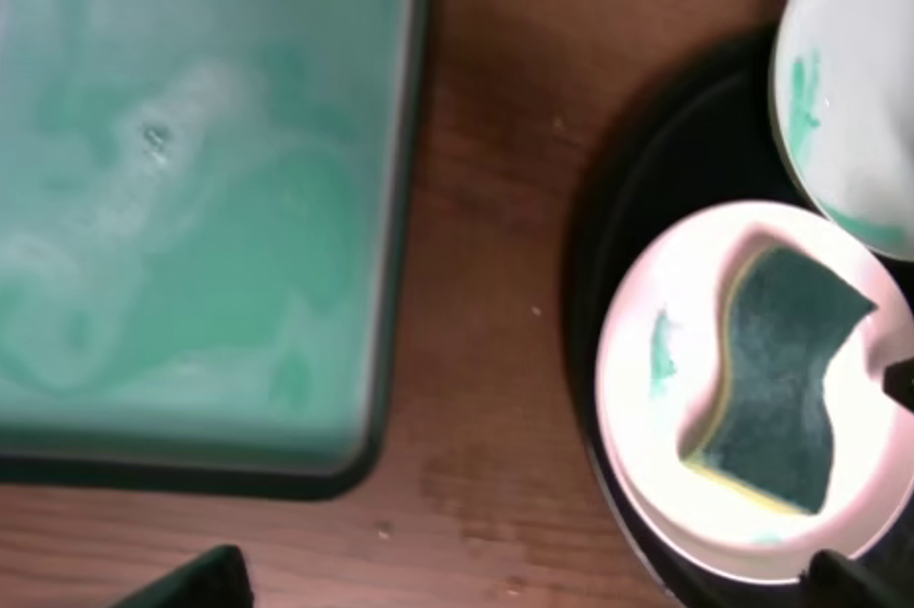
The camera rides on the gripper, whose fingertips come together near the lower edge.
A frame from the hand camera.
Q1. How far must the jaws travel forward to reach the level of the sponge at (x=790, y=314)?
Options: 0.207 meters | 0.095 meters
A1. 0.207 meters

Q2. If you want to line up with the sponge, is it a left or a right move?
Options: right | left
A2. right

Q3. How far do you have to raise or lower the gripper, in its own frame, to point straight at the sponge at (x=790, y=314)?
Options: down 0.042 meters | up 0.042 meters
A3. down 0.042 meters

